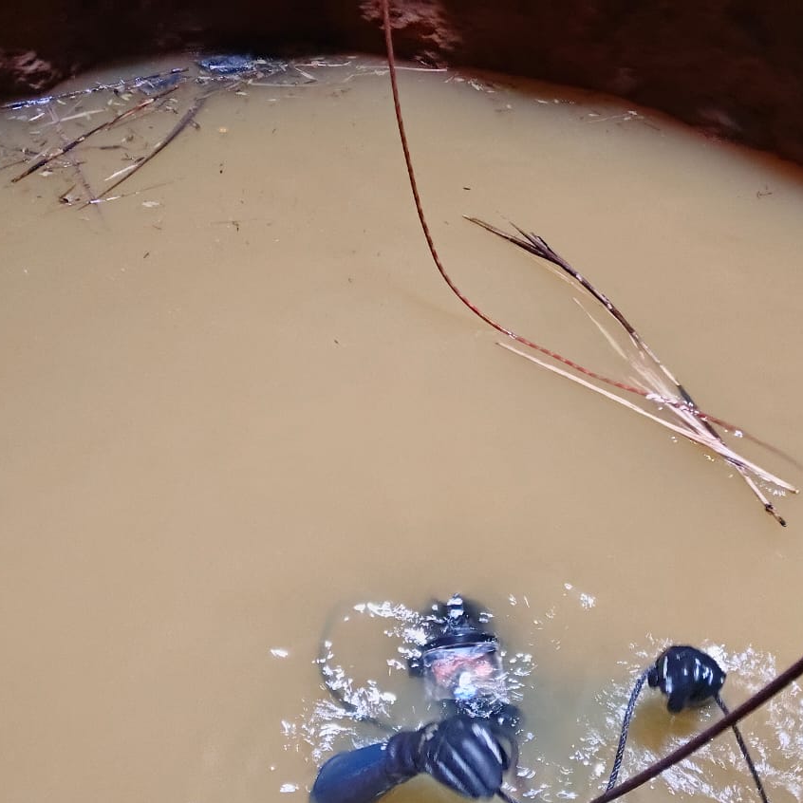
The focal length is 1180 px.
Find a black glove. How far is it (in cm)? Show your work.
Position in the image: (457, 755)
Opposite edges: (387, 745), (513, 762)
Size in pixels = sqrt((513 - 387)^2 + (762 - 745)^2) = 127 px
Physical size ≈ 25.0 cm
Depth = focal length * physical size / size in pixels = 1180 * 25.0 / 127 = 232.3 cm
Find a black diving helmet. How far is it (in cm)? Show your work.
Position in the image: (459, 656)
Opposite edges: (441, 604), (476, 705)
Size in pixels = sqrt((476 - 441)^2 + (705 - 604)^2) = 107 px
Physical size ≈ 24.8 cm
Depth = focal length * physical size / size in pixels = 1180 * 24.8 / 107 = 273.5 cm
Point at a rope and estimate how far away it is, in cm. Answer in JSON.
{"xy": [762, 695], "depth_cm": 189.7}
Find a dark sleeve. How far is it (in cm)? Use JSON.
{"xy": [364, 775], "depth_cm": 248.4}
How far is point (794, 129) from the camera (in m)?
4.071
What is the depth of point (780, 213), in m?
3.988
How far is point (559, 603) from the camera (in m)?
2.970
